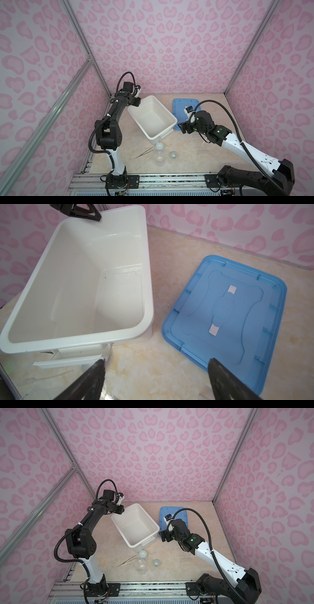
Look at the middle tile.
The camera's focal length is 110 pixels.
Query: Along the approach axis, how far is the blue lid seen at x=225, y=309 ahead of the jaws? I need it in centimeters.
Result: 20.9 cm
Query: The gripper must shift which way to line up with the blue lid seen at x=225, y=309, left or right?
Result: Right
